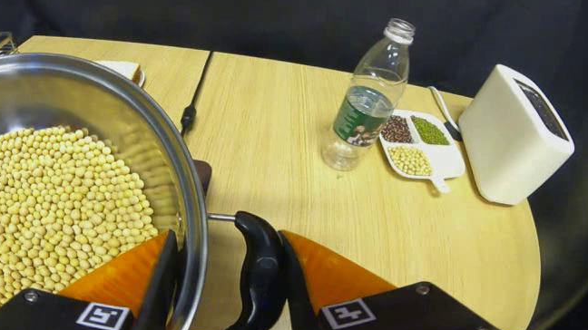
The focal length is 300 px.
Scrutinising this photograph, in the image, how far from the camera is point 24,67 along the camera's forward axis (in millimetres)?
133

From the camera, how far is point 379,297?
0.08 m

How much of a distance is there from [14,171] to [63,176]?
0.145 ft

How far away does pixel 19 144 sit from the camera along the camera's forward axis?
15.5 cm

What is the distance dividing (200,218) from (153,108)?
7.6cm

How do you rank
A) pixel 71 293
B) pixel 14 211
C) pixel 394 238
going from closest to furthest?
pixel 71 293 < pixel 14 211 < pixel 394 238

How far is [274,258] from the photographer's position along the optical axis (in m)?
0.12

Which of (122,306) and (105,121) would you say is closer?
(122,306)

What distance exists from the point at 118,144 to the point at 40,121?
0.249ft

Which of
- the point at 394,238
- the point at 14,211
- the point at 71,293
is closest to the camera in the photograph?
the point at 71,293

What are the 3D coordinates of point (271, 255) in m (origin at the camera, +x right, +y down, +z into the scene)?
(-0.008, 0.044, 0.125)

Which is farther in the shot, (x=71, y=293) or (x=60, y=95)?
(x=60, y=95)

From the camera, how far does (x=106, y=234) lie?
0.15 meters

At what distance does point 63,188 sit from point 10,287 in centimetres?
9.2

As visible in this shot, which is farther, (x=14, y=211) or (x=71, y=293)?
(x=14, y=211)

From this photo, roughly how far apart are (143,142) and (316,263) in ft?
0.41

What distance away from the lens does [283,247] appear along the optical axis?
132mm

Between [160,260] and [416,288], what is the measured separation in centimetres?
9.4

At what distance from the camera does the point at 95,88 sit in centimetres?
15.3

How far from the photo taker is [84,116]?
172mm

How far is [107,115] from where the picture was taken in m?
0.17

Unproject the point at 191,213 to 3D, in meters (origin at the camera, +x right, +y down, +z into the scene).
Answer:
(-0.043, 0.025, 0.123)

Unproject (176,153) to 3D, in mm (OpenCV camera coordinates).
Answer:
(-57, -6, 138)
